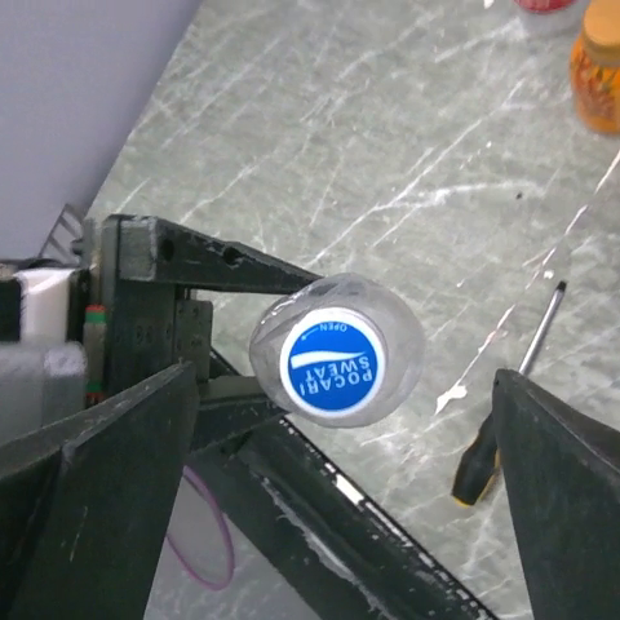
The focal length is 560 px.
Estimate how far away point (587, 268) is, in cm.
45.4
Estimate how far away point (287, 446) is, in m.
0.553
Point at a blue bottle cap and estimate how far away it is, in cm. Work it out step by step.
Location: (332, 361)
Opposite edges: (332, 308), (332, 416)
Span in pixels = 416 − 308 = 108 px
Physical span ≈ 3.0 cm
Distance = focal length × physical span / span in pixels = 560 × 3.0 / 108 = 15.6 cm
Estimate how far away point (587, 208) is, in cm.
45.8
